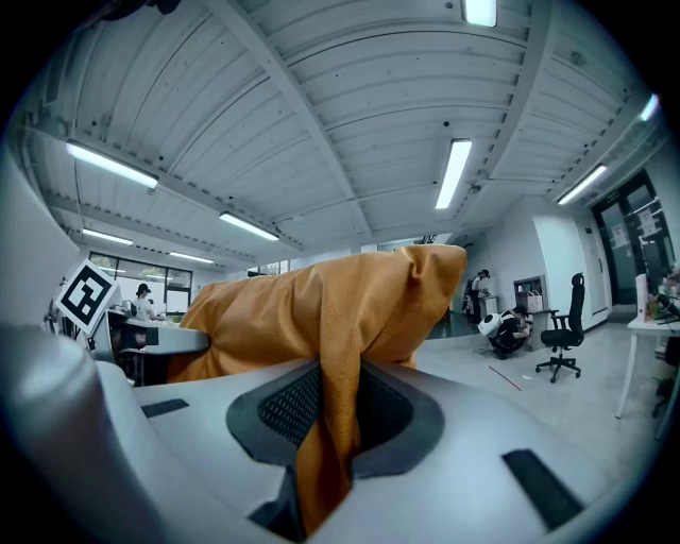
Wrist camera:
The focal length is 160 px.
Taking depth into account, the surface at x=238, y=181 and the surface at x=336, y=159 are 53.9 inches apart.
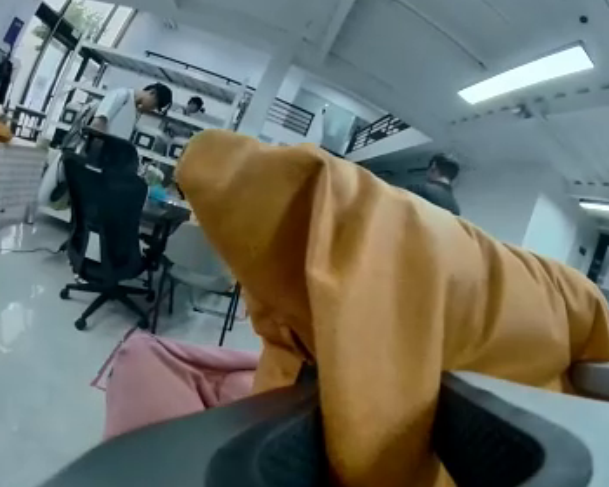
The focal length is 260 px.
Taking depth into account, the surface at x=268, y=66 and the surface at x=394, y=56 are 56.3 inches apart.
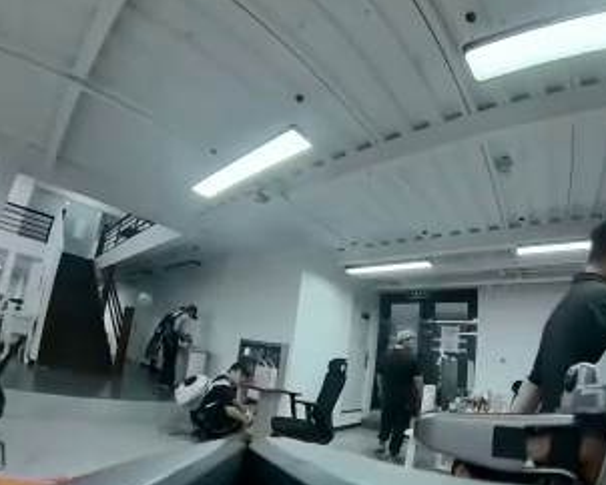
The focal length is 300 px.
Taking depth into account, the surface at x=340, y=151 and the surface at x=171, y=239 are 115.6 inches apart.
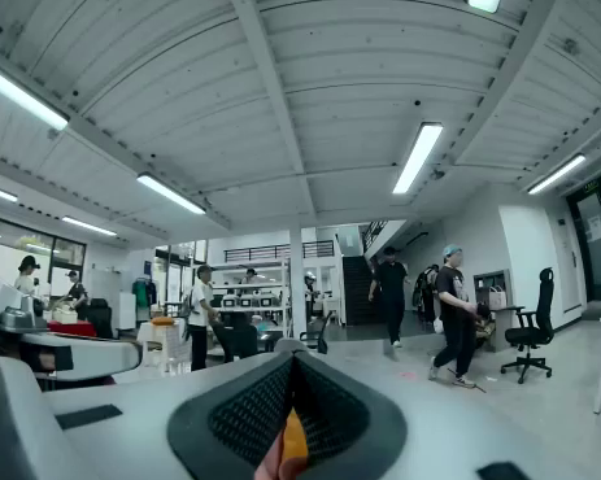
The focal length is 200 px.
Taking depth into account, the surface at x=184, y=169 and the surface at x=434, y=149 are 129.6 inches apart.
